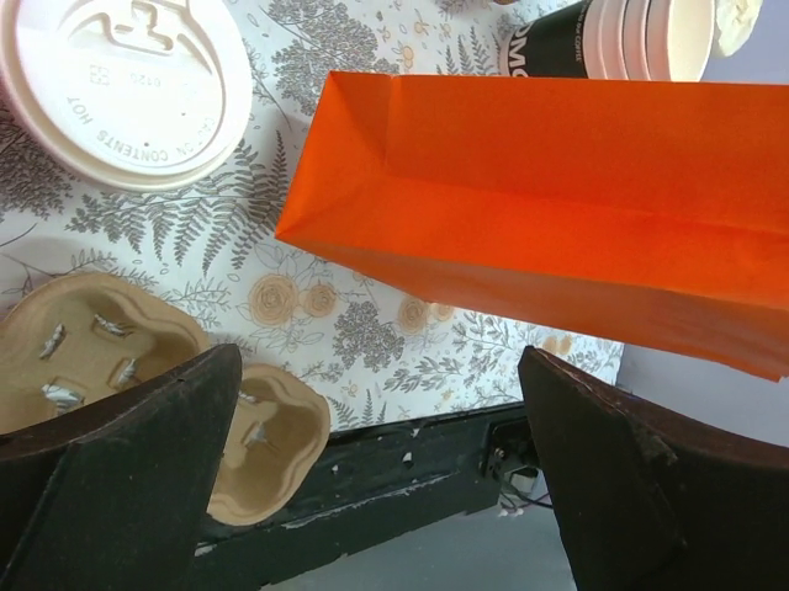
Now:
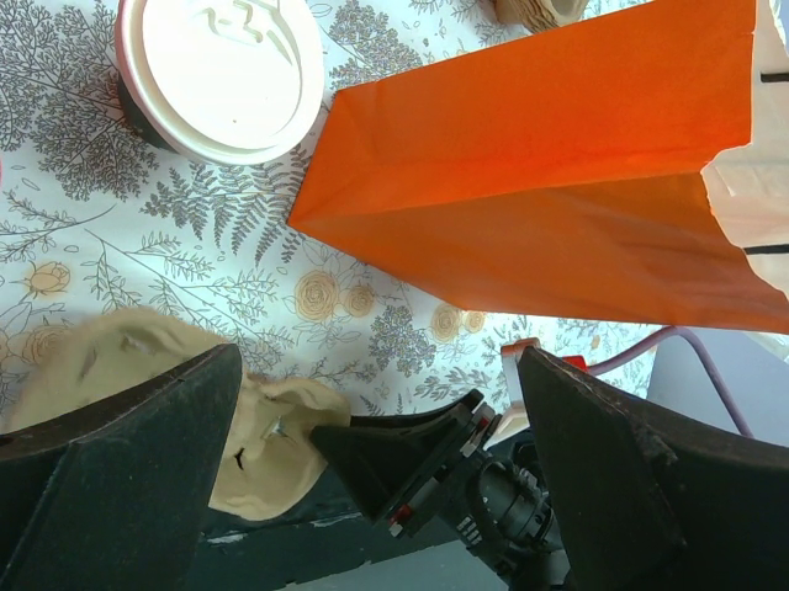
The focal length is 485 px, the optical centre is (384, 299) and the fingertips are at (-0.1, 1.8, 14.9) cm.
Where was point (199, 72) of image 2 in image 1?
[97, 91]
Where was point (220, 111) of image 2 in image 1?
[128, 134]
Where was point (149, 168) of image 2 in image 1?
[72, 180]
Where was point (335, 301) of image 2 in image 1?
[294, 303]
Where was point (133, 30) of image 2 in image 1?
[6, 45]
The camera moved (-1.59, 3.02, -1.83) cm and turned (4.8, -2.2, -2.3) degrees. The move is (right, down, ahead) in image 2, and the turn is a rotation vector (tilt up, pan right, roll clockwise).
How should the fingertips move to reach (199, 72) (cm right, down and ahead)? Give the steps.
Same point in image 1: (97, 91)
Lens distortion: small
With the camera's turn undone = (97, 91) rotated by (-4.8, 2.2, 2.3) degrees = (137, 131)
Parallax in x = 137 - 199 = -62 px
Pixels from centre = 137 - 384 = -247 px
Depth = (focal length * move right - pixels from centre * move ahead) / parallax = (485 * (-1.59) - (-247) * (-1.83)) / (-62) = (-771.15 - 452.01) / (-62) = -1223.16 / (-62) = 19.7 cm
Right of the camera: about -7.6 cm
Down from the camera: about -9.4 cm
From the fingertips = (right, down, depth) - fingertips = (-7.6, -9.4, 19.7) - (-0.1, 1.8, 14.9) = (-7.5, -11.2, 4.8) cm
Between the fingers? no
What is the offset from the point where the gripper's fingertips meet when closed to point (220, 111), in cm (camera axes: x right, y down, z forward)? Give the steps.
Same point in image 1: (128, 134)
Lens distortion: small
With the camera's turn undone = (128, 134) rotated by (-4.8, 2.2, 2.3) degrees = (163, 172)
Parallax in y = 172 - 111 = 61 px
Pixels from centre = 172 - 299 = -127 px
Depth = (focal length * move down - pixels from centre * move ahead) / parallax = (485 * 3.02 - (-127) * (-1.83)) / 61 = (1464.7 - 232.41) / 61 = 1232.29 / 61 = 20.2 cm
Right of the camera = (x - centre x) * depth / focal length = (220 - 384) * 20.2 / 485 = -6.8 cm
Down from the camera = (y - centre y) * depth / focal length = (111 - 299) * 20.2 / 485 = -7.8 cm
From the fingertips = (right, down, depth) - fingertips = (-6.8, -7.8, 20.2) - (-0.1, 1.8, 14.9) = (-6.7, -9.6, 5.3) cm
Between the fingers? no
